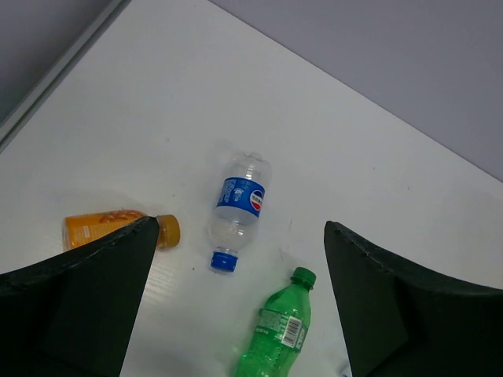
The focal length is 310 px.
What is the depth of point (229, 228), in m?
0.379
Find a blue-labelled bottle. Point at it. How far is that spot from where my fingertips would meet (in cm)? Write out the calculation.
Where the fingertips would meet: pixel (238, 226), depth ≈ 14.9 cm
Blue-labelled bottle: pixel (240, 206), depth ≈ 37.7 cm
Ahead = object depth - fingertip depth = 37.7 - 14.9 = 22.8 cm
Right of the fingertips ≈ -0.8 cm
Down from the fingertips ≈ 0.1 cm
Straight-line distance = √(ahead² + right² + down²) = √(22.8² + (-0.8)² + 0.1²) = 22.8 cm
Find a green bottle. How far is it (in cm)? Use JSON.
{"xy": [279, 334], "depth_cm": 34.5}
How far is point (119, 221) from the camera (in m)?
0.317
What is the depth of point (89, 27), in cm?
45.7
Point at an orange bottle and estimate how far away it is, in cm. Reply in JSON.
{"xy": [98, 228], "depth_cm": 30.2}
